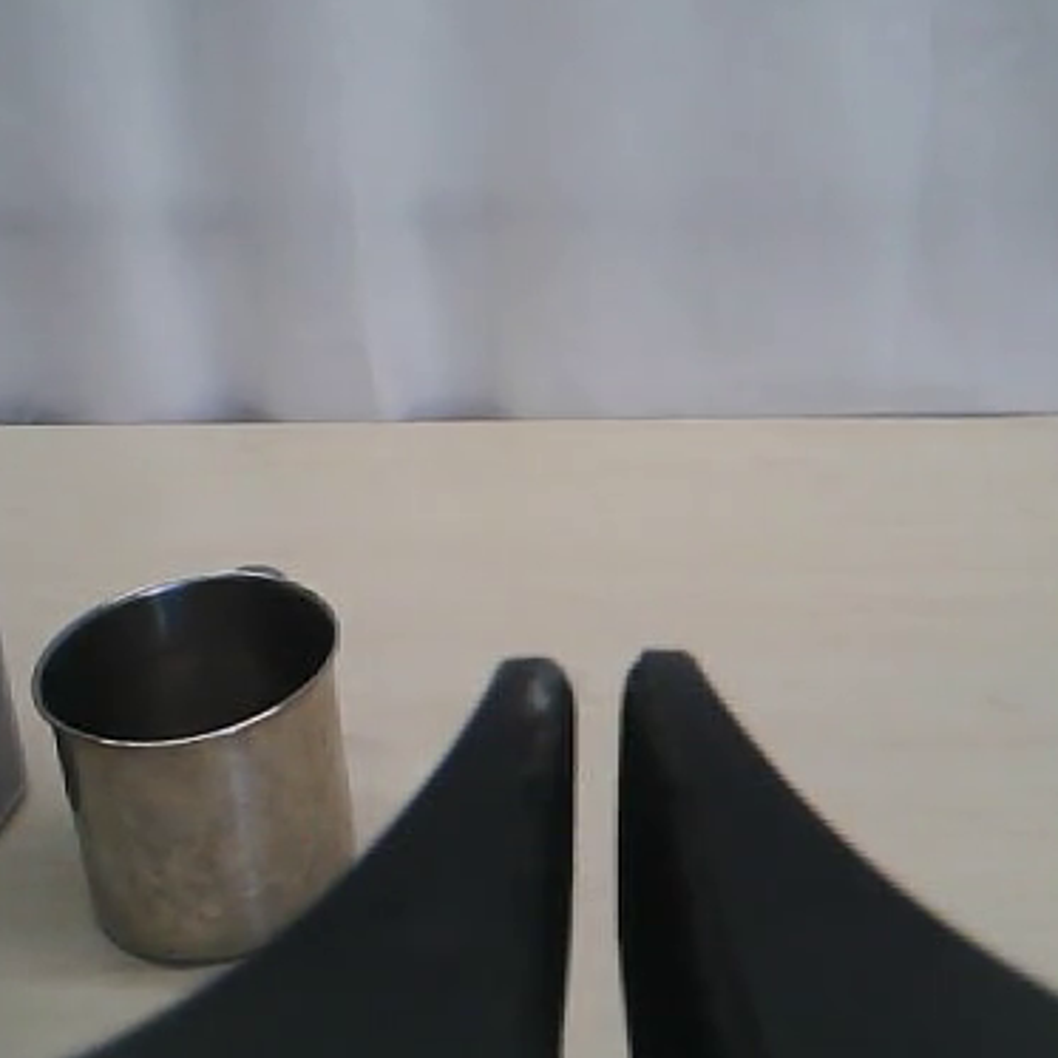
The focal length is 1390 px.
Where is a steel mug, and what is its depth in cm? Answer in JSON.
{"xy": [188, 693], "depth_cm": 44.9}
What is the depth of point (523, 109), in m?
0.67
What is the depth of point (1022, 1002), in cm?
6.6
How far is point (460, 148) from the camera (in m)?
0.68
